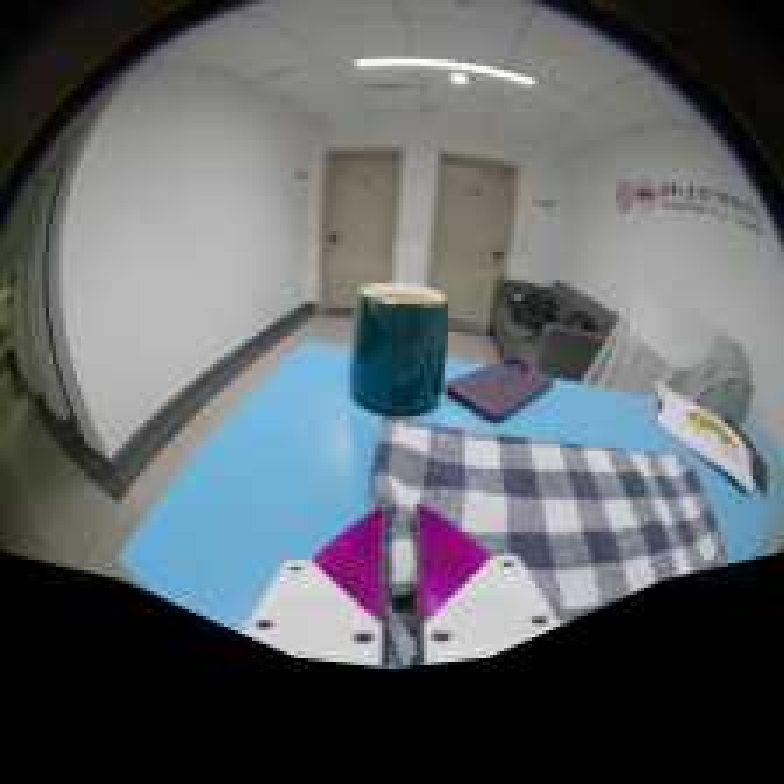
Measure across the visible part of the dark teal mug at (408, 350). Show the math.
Real size ≈ 9.1 cm
Endpoints: (355, 350), (446, 350)
Size in pixels = 446 − 355 = 91 px
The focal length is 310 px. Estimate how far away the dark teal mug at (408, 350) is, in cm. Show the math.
Depth = focal length × real size / size in pixels = 310 × 9.1 / 91 = 31.0 cm
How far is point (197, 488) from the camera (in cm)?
20.2
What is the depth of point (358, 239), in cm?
338.4
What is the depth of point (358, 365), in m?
0.311
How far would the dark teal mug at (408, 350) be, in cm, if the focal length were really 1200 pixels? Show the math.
Depth = focal length × real size / size in pixels = 1200 × 9.1 / 91 = 120.0 cm
